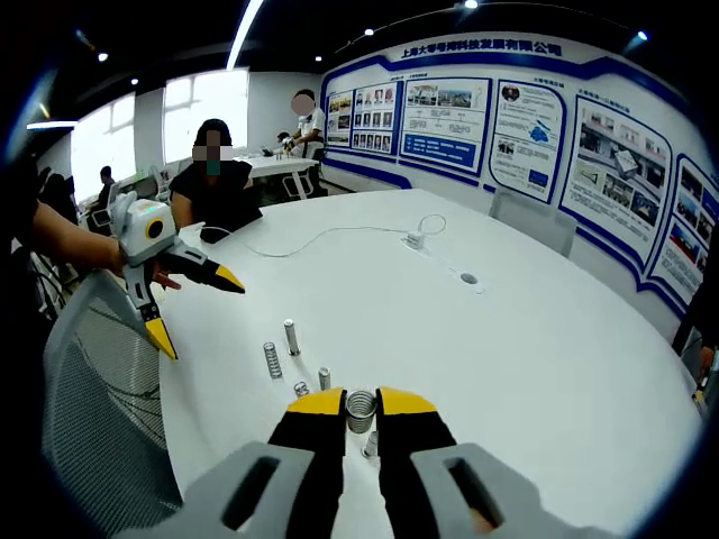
Query: How much larger is the depth of pixel (185, 136) than that of pixel (416, 84)? A rough figure will do. Write numbers in words.
Result: Sixty-nine centimetres
Query: Camera distance of pixel (429, 356)? A rough figure will do. Write numbers in words.
Result: Thirty-one centimetres
Query: How much distance separates the camera from pixel (179, 252)? A rough figure will do. Write numbers in words.
Result: Twenty-four centimetres
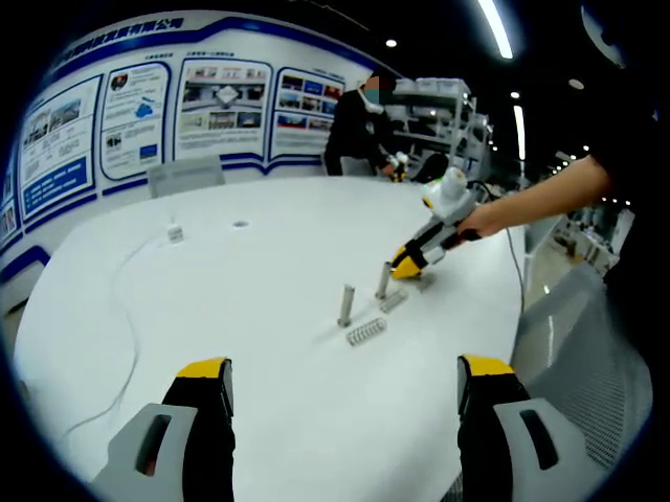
Query: How much larger is the depth of pixel (241, 301) than that of pixel (269, 377)? A rough figure will do. Write numbers in words.
Result: Nine centimetres
Query: Camera distance of pixel (478, 221)? A rough figure will do. Write numbers in words.
Result: Thirty centimetres
Query: How much distance separates the camera from pixel (264, 296)? A rough figure will do. Write numbers in words.
Result: Thirty centimetres
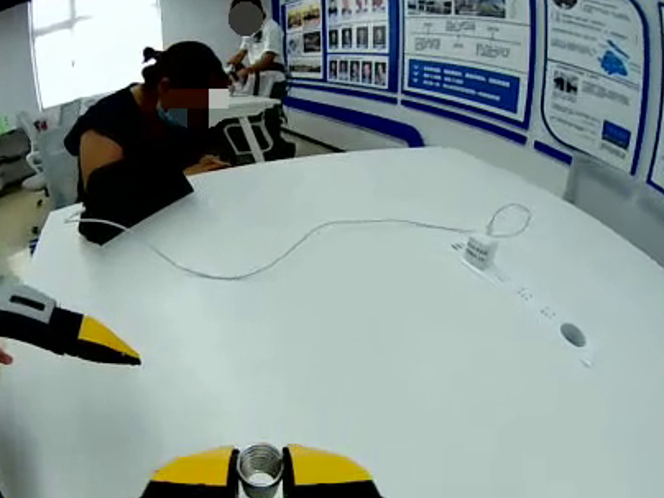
Query: How much larger is the depth of pixel (556, 250) than that of pixel (488, 276)? A rough figure will do. Write numbers in words.
Result: Ten centimetres
Query: Camera distance of pixel (421, 306)? A rough figure will do. Write numbers in words.
Result: Thirty-six centimetres
Query: How much distance separates the camera from pixel (272, 129)? A rough figure will do. Write numbers in words.
Result: Two hundred forty-six centimetres
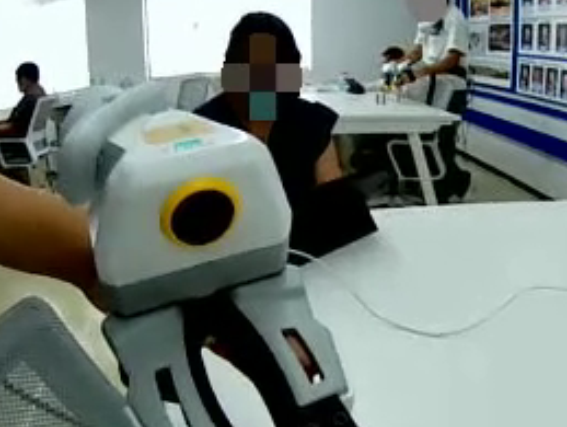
Query: How much larger is the depth of pixel (530, 132) than that of pixel (204, 125)? A rough figure will do. Write numbers in words.
Result: Three hundred seventeen centimetres
Query: Camera distance of pixel (165, 20)? A rough figure will do. Write numbers in words.
Result: Four hundred twenty-nine centimetres
Query: How much distance separates the camera from pixel (114, 97)? A rough figure will do. Write numbers in words.
Result: Sixteen centimetres
